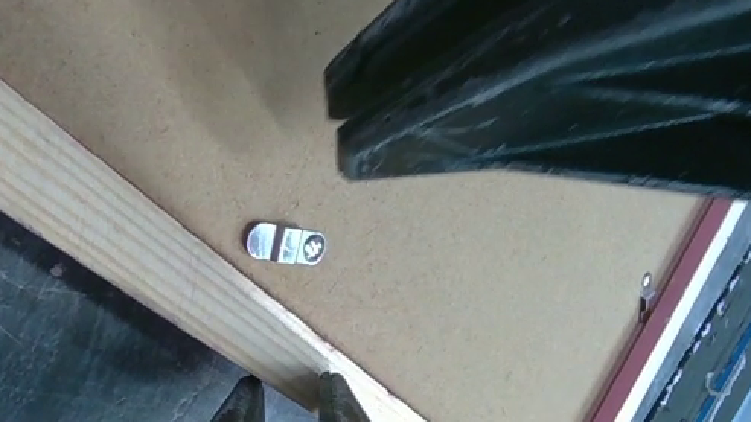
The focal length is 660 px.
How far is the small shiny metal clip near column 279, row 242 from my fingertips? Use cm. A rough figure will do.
3 centimeters
